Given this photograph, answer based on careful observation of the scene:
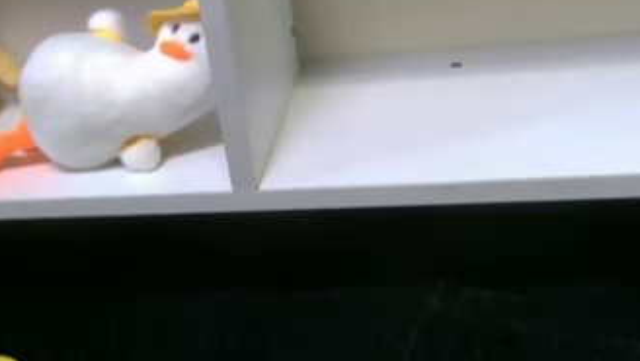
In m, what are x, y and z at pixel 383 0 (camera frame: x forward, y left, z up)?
(0.458, -0.044, 0.128)

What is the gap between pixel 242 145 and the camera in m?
0.307

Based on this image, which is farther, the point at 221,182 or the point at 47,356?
the point at 47,356

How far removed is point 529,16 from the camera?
0.461 meters

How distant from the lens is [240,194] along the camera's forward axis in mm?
320

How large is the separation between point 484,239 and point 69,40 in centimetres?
27.5

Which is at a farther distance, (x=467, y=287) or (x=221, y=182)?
(x=467, y=287)

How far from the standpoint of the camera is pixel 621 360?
315 millimetres

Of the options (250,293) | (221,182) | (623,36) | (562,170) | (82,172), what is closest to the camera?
(562,170)

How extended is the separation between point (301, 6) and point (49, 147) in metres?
0.207

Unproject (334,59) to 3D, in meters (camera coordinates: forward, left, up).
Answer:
(0.478, -0.010, 0.090)

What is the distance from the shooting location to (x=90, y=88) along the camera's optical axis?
0.327m

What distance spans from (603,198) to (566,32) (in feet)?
0.677

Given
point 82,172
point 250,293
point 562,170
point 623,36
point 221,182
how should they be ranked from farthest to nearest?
1. point 623,36
2. point 250,293
3. point 82,172
4. point 221,182
5. point 562,170

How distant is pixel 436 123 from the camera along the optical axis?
365 mm

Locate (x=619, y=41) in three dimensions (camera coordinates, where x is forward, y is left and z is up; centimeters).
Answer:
(45.0, -20.4, 9.5)

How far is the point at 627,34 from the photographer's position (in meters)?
0.463

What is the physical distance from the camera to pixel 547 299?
1.172ft

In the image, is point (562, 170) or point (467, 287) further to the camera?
point (467, 287)

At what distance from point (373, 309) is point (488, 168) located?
10.6 centimetres

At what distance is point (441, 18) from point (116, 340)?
1.014ft

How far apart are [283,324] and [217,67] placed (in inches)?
6.01

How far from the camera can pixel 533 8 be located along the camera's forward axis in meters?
0.458
